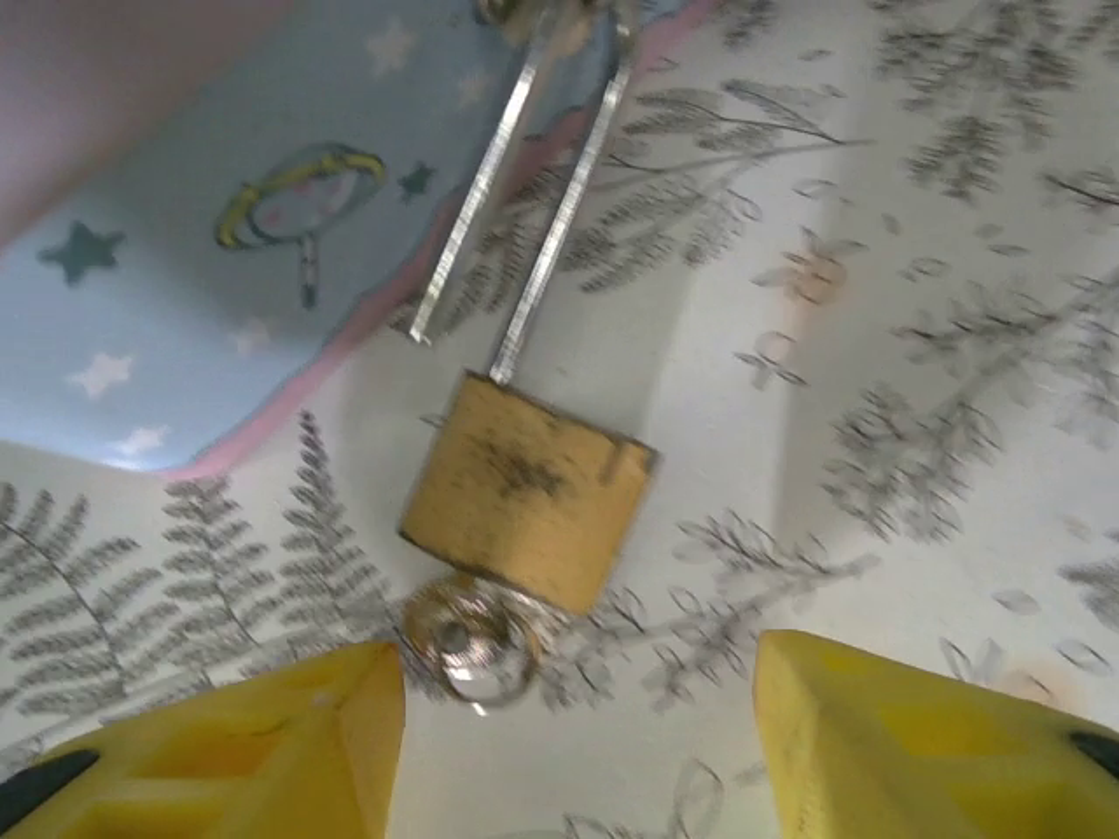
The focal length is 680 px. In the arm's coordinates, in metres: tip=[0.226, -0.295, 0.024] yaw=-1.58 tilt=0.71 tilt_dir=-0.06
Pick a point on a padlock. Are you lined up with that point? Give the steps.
Padlock: pixel (523, 493)
Where the gripper would land if lowered vertically: (576, 664)
Offset right in the picture: about -0.007 m
Offset up in the picture: about 0.024 m
Picture right, in the arm's axes = (cos(yaw), sin(yaw)) = (cos(-1.58), sin(-1.58)) = (-0.009, -1.000)
Picture up, in the arm's axes = (-sin(yaw), cos(yaw)) = (1.000, -0.009)
Move = offset right * picture right + offset up * picture up = -0.007 * (-0.009, -1.000) + 0.024 * (1.000, -0.009) = (0.024, 0.007) m
Goal = tip + move = (0.226, -0.295) + (0.024, 0.007) = (0.250, -0.288) m
Length of the move = sqrt(0.024^2 + 0.007^2) = 0.025 m
Lined up (within 0.02 m)? 0.025 >= 0.02, so no
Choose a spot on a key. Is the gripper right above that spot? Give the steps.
Key: pixel (469, 633)
Where the gripper would land if lowered vertically: (576, 664)
Offset right in the picture: about -0.016 m
Offset up in the picture: about 0.005 m
Picture right, in the arm's axes = (cos(yaw), sin(yaw)) = (cos(-1.58), sin(-1.58)) = (-0.009, -1.000)
Picture up, in the arm's axes = (-sin(yaw), cos(yaw)) = (1.000, -0.009)
Move = offset right * picture right + offset up * picture up = -0.016 * (-0.009, -1.000) + 0.005 * (1.000, -0.009) = (0.005, 0.016) m
Goal = tip + move = (0.226, -0.295) + (0.005, 0.016) = (0.231, -0.279) m
Length of the move = sqrt(0.005^2 + 0.016^2) = 0.017 m
Lined up (within 0.02 m)? 0.017 < 0.02, so yes
